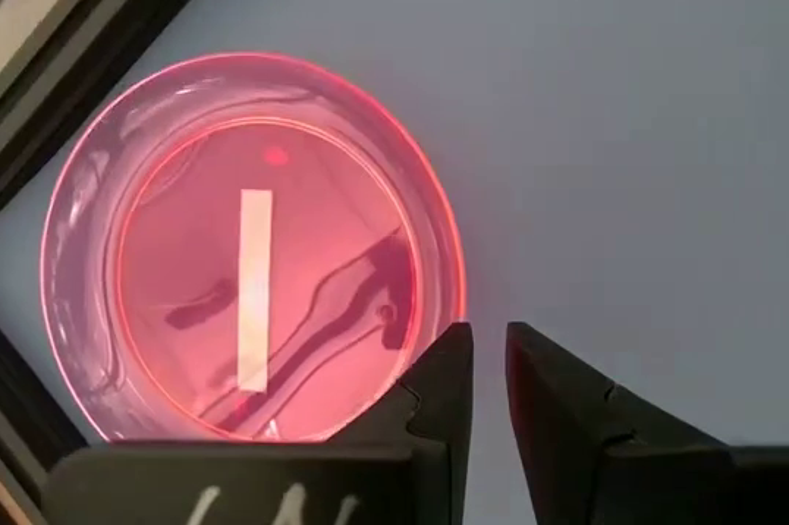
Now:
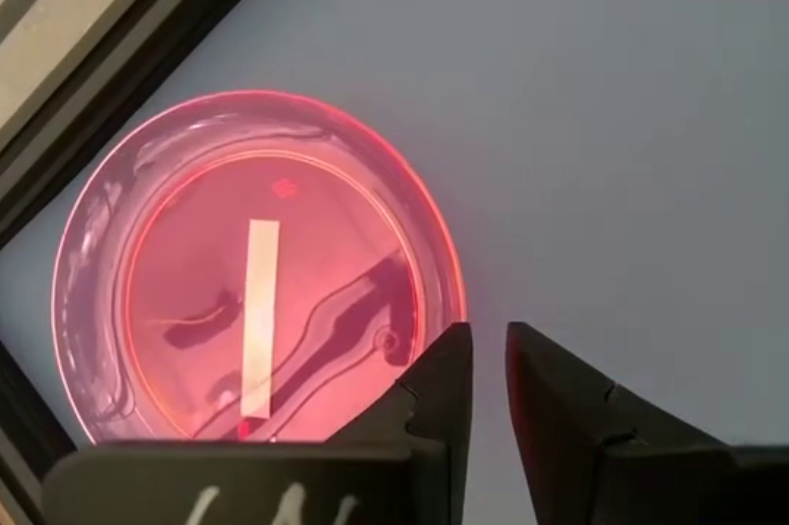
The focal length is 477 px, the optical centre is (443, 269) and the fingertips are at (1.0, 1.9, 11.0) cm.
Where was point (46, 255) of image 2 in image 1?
[35, 224]
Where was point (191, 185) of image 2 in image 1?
[180, 154]
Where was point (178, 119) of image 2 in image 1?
[165, 84]
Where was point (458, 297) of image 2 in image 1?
[459, 279]
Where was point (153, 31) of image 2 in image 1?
out of view
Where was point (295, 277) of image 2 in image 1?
[290, 253]
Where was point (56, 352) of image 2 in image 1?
[46, 325]
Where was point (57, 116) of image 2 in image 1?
[41, 78]
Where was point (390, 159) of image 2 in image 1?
[389, 127]
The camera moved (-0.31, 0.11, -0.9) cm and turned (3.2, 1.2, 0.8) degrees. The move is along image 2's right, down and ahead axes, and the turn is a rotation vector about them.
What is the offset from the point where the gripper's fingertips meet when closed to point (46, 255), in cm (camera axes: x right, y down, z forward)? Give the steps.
Same point in image 1: (35, 224)
Lens distortion: small
With the camera's turn undone = (35, 224) rotated by (-3.2, -1.2, -0.8) degrees = (18, 256)
Disparity in x = 18 - 46 = -28 px
Pixels from centre = 18 - 443 = -425 px
Depth = (focal length · move right - pixels from centre · move ahead) / disparity = (477 · (-0.31) - (-425) · (-0.9)) / (-28) = (-147.87 - 382.5) / (-28) = -530.37 / (-28) = 18.9 cm
Right of the camera ≈ -16.0 cm
Down from the camera ≈ -0.5 cm
From the fingertips = (right, down, depth) - fingertips = (-16.0, -0.5, 18.9) - (1.0, 1.9, 11.0) = (-17.0, -2.4, 7.9) cm
Would closing now pinch that exact spot? no
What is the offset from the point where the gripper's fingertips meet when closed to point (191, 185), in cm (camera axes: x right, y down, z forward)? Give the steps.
Same point in image 1: (180, 154)
Lens distortion: small
With the camera's turn undone = (180, 154) rotated by (-3.2, -1.2, -0.8) degrees = (169, 184)
Disparity in x = 169 - 191 = -22 px
Pixels from centre = 169 - 443 = -274 px
Depth = (focal length · move right - pixels from centre · move ahead) / disparity = (477 · (-0.31) - (-274) · (-0.9)) / (-22) = (-147.87 - 246.6) / (-22) = -394.47 / (-22) = 17.9 cm
Right of the camera = (x - centre x) · depth / focal length = (191 - 443) · 17.9 / 477 = -9.5 cm
Down from the camera = (y - centre y) · depth / focal length = (185 - 269) · 17.9 / 477 = -3.2 cm
From the fingertips = (right, down, depth) - fingertips = (-9.5, -3.2, 17.9) - (1.0, 1.9, 11.0) = (-10.5, -5.1, 6.9) cm
Would closing now pinch that exact spot? no
